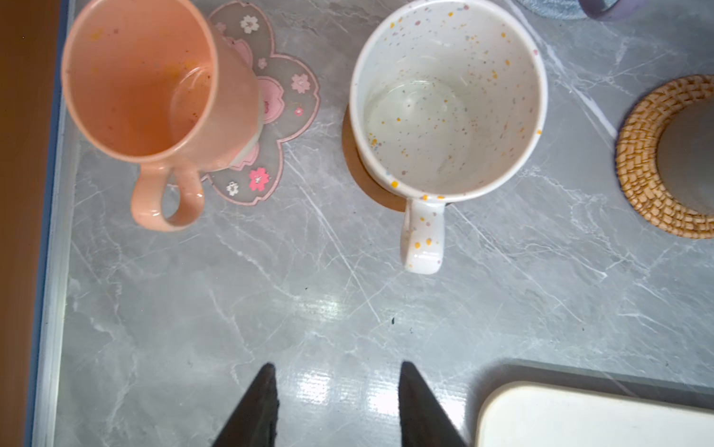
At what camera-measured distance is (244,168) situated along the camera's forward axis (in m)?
0.25

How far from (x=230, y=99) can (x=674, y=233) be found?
31.7 cm

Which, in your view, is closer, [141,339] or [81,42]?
[81,42]

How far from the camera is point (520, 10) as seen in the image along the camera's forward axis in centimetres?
24.1

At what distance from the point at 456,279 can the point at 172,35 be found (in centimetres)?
25.9

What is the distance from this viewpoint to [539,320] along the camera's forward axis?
255 mm

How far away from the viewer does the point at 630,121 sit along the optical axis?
0.24 meters

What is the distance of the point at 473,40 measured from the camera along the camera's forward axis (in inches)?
6.55

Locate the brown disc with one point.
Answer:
(357,167)

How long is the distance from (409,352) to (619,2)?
0.810ft

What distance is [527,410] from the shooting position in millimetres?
256

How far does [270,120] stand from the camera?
0.823ft

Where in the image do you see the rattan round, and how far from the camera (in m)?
(642,167), 0.241 m

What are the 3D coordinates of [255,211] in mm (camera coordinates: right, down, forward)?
(-85, -10, 258)

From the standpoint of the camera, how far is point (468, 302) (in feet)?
0.84

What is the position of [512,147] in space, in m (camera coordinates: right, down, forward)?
(0.076, -0.036, 0.161)

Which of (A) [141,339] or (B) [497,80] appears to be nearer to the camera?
(B) [497,80]

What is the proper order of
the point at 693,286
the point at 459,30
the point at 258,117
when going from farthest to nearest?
1. the point at 693,286
2. the point at 258,117
3. the point at 459,30

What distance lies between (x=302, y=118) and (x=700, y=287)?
31.4 centimetres

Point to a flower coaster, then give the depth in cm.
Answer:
(283, 101), 24.9 cm
